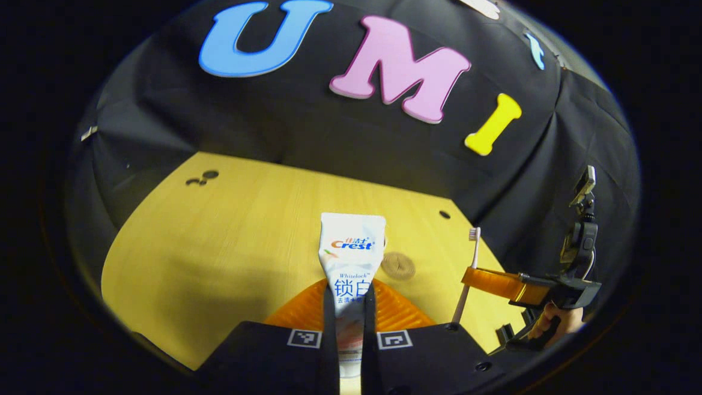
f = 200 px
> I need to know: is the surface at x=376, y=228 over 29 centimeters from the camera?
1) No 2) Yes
1) No
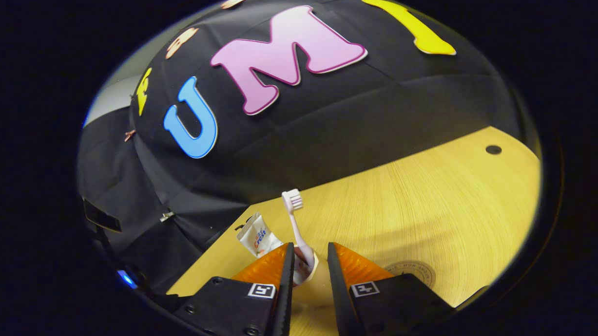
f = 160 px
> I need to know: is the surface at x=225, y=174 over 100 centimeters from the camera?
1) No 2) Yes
1) No
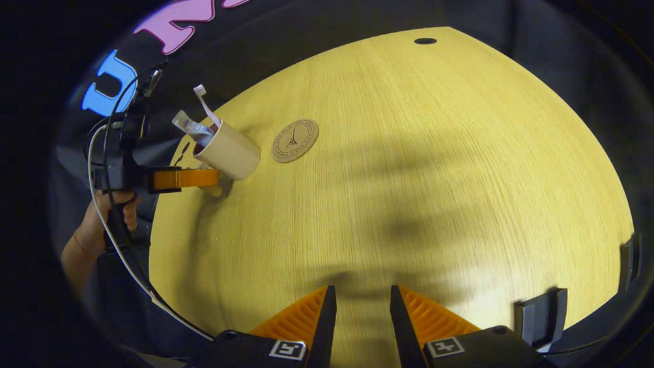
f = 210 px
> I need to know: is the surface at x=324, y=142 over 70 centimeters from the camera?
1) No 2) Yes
1) No
